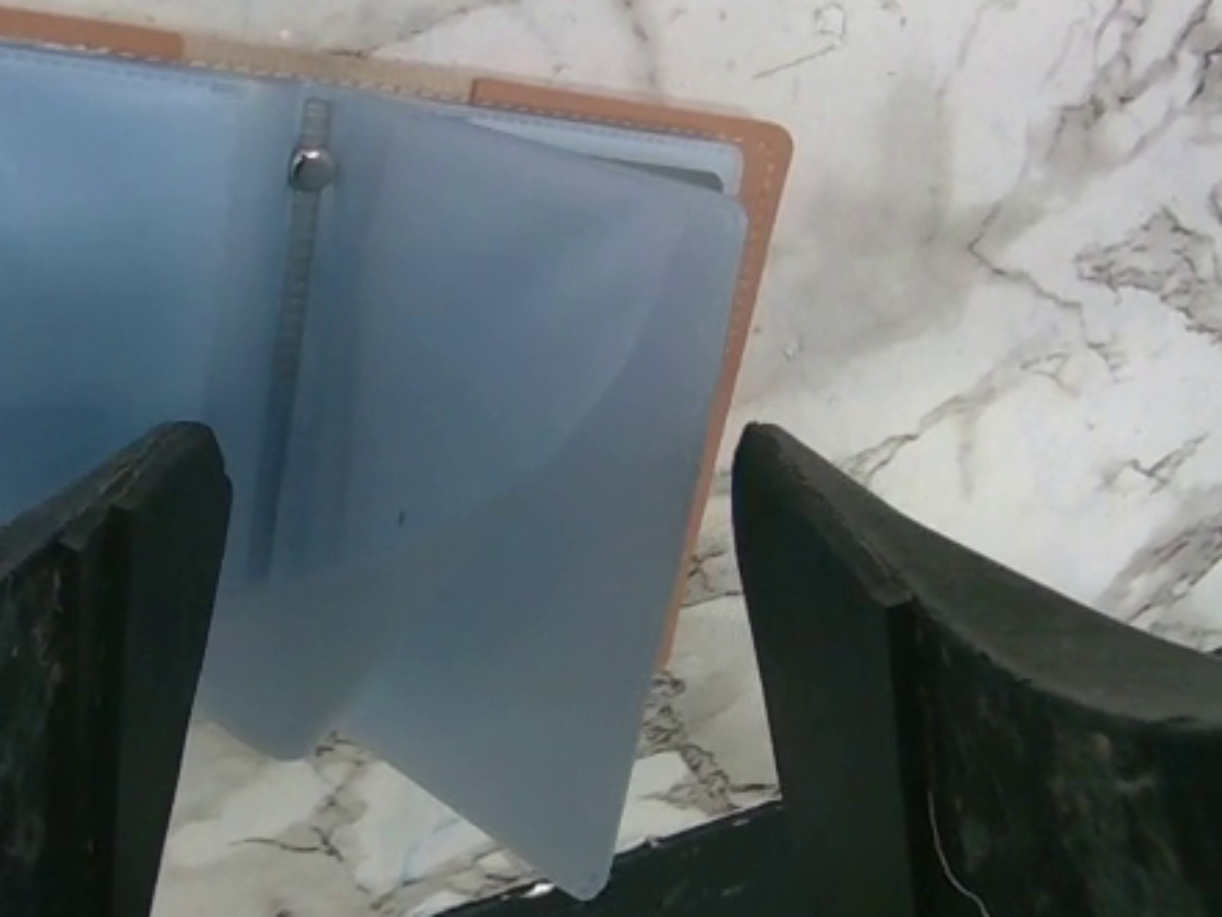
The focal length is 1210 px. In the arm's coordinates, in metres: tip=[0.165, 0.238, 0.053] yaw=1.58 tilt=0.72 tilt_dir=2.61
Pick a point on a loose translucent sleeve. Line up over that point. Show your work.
Loose translucent sleeve: at (558, 464)
Where the gripper would land: (449, 428)
Offset right in the image ≈ 0.009 m
Offset up in the image ≈ -0.002 m
Image right, in the arm's axes = (cos(yaw), sin(yaw)) = (cos(1.58), sin(1.58)) = (-0.009, 1.000)
Image up, in the arm's axes = (-sin(yaw), cos(yaw)) = (-1.000, -0.009)
Move = offset right * image right + offset up * image up = 0.009 * (-0.009, 1.000) + (-0.002) * (-1.000, -0.009) = (0.002, 0.009) m
Target = tip + move = (0.165, 0.238) + (0.002, 0.009) = (0.167, 0.247) m
Distance to move = sqrt(0.002^2 + 0.009^2) = 0.009 m
Lined up already (within 0.02 m)? 0.009 < 0.02, so yes
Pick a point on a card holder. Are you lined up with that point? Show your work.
Card holder: at (1, 281)
Where the gripper would land: (449, 428)
Offset right in the image ≈ -0.052 m
Offset up in the image ≈ 0.021 m
Image right, in the arm's axes = (cos(yaw), sin(yaw)) = (cos(1.58), sin(1.58)) = (-0.009, 1.000)
Image up, in the arm's axes = (-sin(yaw), cos(yaw)) = (-1.000, -0.009)
Move = offset right * image right + offset up * image up = -0.052 * (-0.009, 1.000) + 0.021 * (-1.000, -0.009) = (-0.021, -0.052) m
Target = tip + move = (0.165, 0.238) + (-0.021, -0.052) = (0.144, 0.186) m
Distance to move = sqrt((-0.021)^2 + (-0.052)^2) = 0.056 m
Lined up (within 0.02 m)? 0.056 >= 0.02, so no
